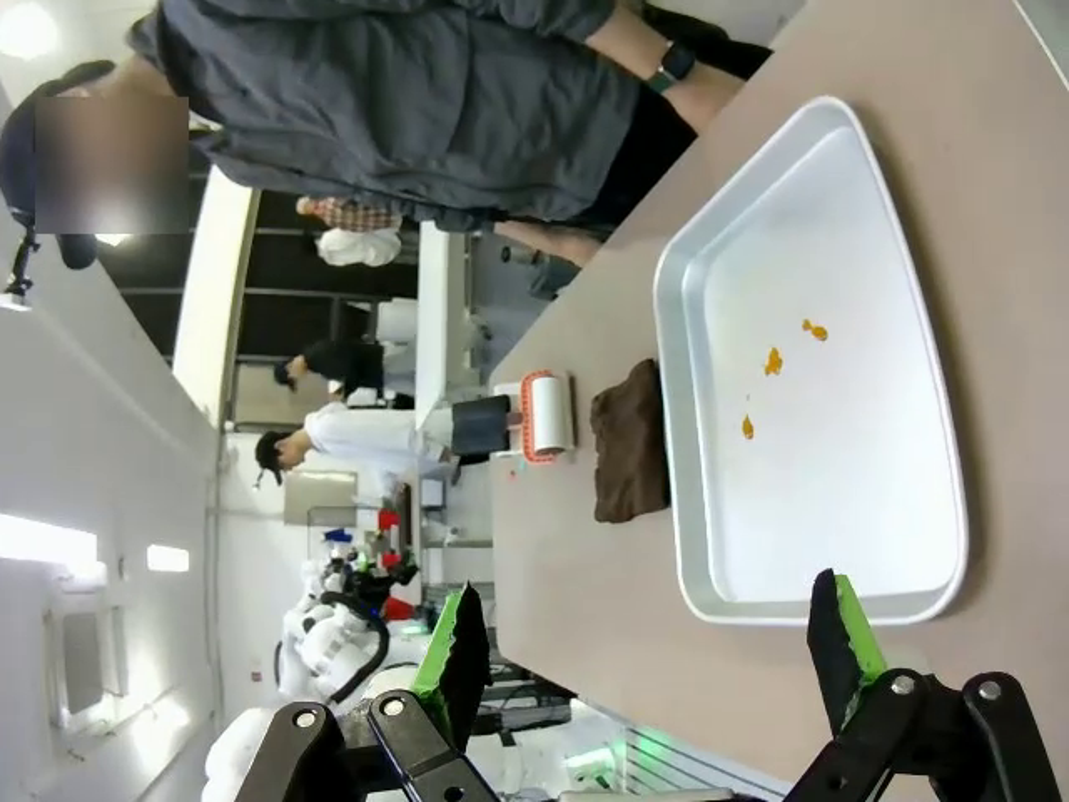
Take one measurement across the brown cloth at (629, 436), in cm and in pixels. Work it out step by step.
True span: about 15.3 cm
Endpoints: (627, 380), (632, 517)
Span in the image = sqrt((632 - 627)^2 + (517 - 380)^2) = 137 px
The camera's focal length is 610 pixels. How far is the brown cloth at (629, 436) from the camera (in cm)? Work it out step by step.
Distance from the camera = focal length * true span / span in the image = 610 * 15.3 / 137 = 68.1 cm
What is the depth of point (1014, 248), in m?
0.242
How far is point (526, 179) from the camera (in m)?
0.710
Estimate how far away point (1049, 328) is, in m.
0.224
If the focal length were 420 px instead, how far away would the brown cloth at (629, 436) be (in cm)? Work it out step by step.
Distance from the camera = focal length * true span / span in the image = 420 * 15.3 / 137 = 46.9 cm
